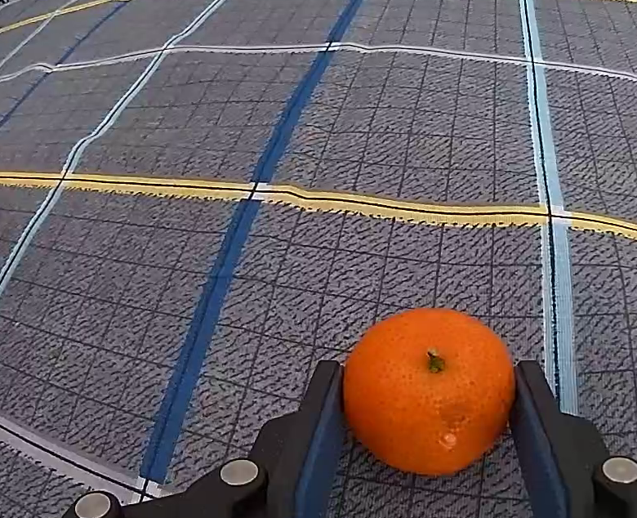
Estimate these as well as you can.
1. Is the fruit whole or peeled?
Whole, unpeeled
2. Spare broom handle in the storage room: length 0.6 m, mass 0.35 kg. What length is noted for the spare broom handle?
0.6 m
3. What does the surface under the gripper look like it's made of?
It looks like woven fabric.
4. How far into the scene is the point at (x=451, y=435), counting from the camera? I need it in cm.
9.2 cm
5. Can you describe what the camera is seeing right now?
A small orange citrus fruit sits between two dark gripper fingers with blue inner pads. Below it is a grey patterned cloth crossed by blue, light blue, yellow and whitish stripes.
